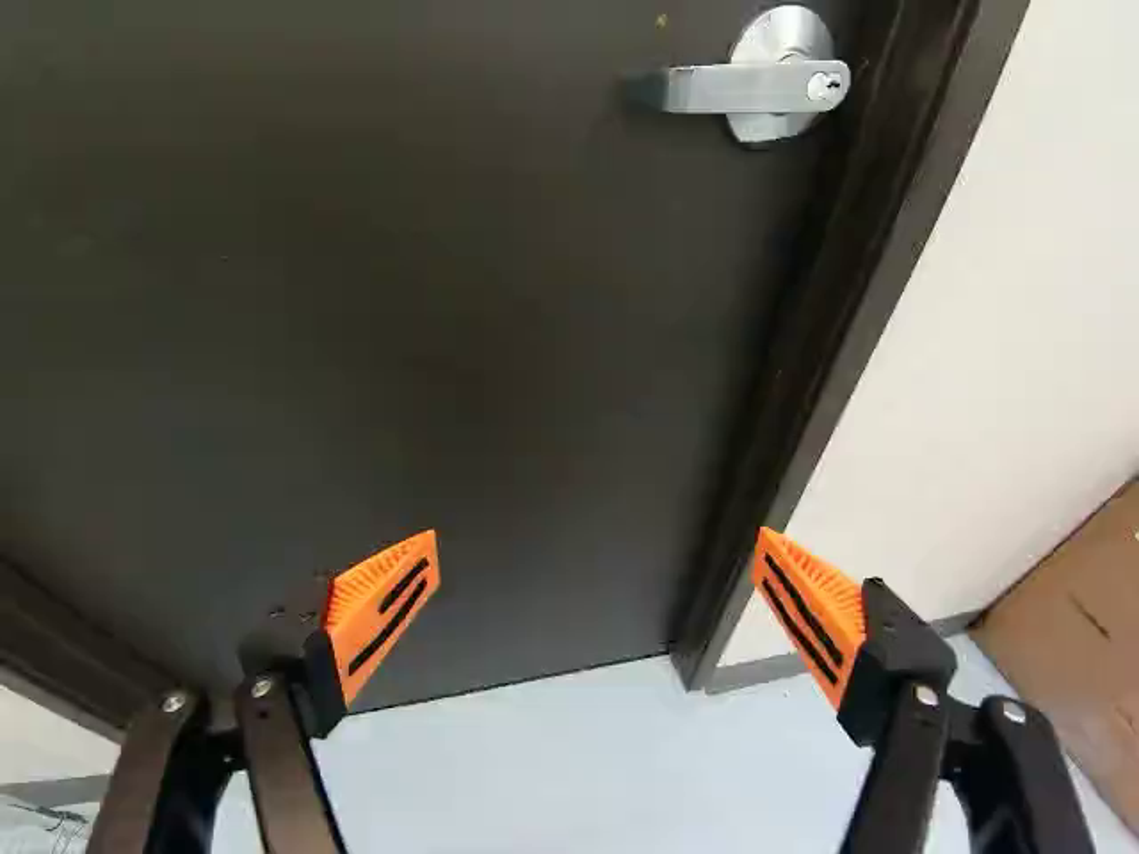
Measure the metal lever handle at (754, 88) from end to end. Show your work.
True span ≈ 14.2 cm
Endpoints: (630, 93), (849, 85)
Span in pixels = √((849 − 630)² + (93 − 85)²) = 219 px
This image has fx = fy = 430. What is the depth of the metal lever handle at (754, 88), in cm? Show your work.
Depth = focal length × true span / span in pixels = 430 × 14.2 / 219 = 27.9 cm
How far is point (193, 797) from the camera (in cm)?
9.4
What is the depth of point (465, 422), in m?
0.466
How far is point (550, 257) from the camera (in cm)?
36.5
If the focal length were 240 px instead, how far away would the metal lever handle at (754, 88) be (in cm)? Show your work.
Depth = focal length × true span / span in pixels = 240 × 14.2 / 219 = 15.6 cm
